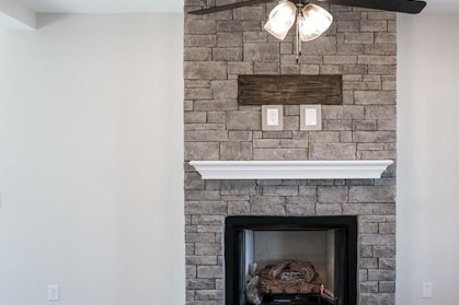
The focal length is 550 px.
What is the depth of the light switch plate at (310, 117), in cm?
391.0
